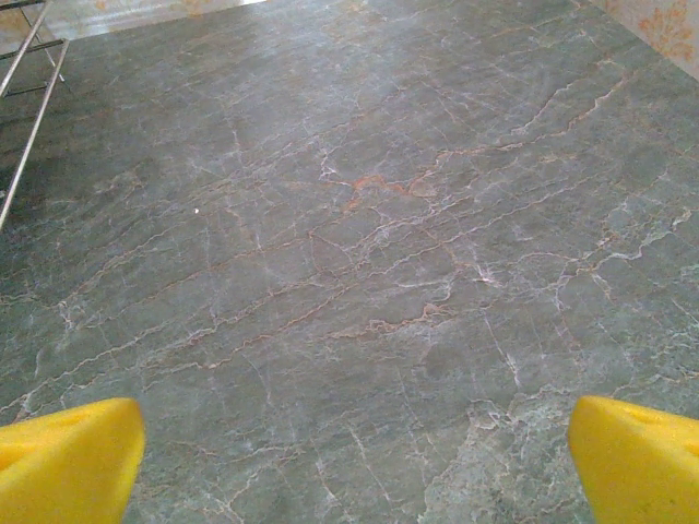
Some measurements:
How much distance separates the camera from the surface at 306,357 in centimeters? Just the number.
16.8
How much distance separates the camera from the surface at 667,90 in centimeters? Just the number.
24.5
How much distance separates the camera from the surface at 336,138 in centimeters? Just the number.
24.9
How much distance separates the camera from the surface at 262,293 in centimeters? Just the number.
18.9
